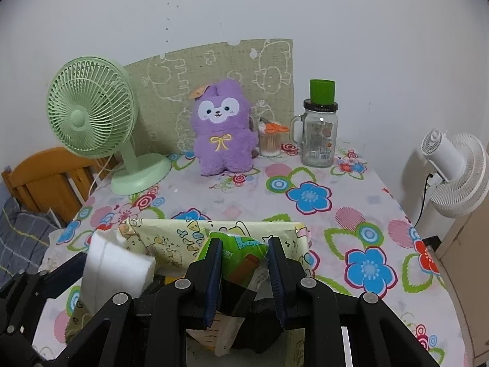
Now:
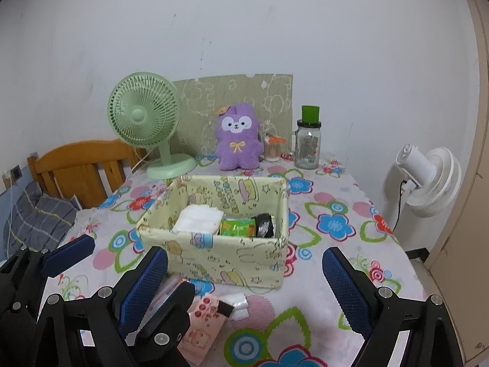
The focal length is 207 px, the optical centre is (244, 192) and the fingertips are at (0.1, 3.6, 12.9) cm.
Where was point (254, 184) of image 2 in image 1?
[247, 235]
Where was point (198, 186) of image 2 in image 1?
[155, 235]
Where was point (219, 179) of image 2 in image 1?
[185, 227]
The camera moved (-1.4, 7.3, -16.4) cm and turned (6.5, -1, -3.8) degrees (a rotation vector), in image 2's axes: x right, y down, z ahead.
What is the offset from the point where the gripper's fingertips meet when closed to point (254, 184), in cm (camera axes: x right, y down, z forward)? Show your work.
In image 1: (247, 235)
Lens distortion: small
With the camera's turn undone = (247, 235) rotated by (-6.5, 1, 3.8) degrees = (247, 260)
Shift in y = 260 - 184 = 76 px
Pixels from centre = 260 - 192 = 68 px
Depth = (focal length * move down - pixels from centre * move ahead) / shift = (207 * 7.3 - 68 * (-16.4)) / 76 = (1511.1 - (-1115.2)) / 76 = 2626.3 / 76 = 34.6 cm
Right of the camera ~ 1.6 cm
Down from the camera ~ -1.2 cm
Offset = (right, down, depth) - fingertips = (1.6, -1.2, 34.6) - (0.1, 3.6, 12.9) = (1.5, -4.8, 21.7) cm
Between the fingers? no
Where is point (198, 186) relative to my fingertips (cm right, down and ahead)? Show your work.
In image 1: (155, 235)
Lens distortion: small
With the camera's turn undone = (155, 235) rotated by (-6.5, 1, 3.8) degrees = (153, 254)
Shift in y = 254 - 186 = 68 px
Pixels from centre = 254 - 192 = 62 px
Depth = (focal length * move down - pixels from centre * move ahead) / shift = (207 * 7.3 - 62 * (-16.4)) / 68 = (1511.1 - (-1016.8)) / 68 = 2527.9 / 68 = 37.2 cm
Right of the camera ~ -8.5 cm
Down from the camera ~ -1.1 cm
Offset = (right, down, depth) - fingertips = (-8.5, -1.1, 37.2) - (0.1, 3.6, 12.9) = (-8.6, -4.7, 24.3) cm
Between the fingers? no
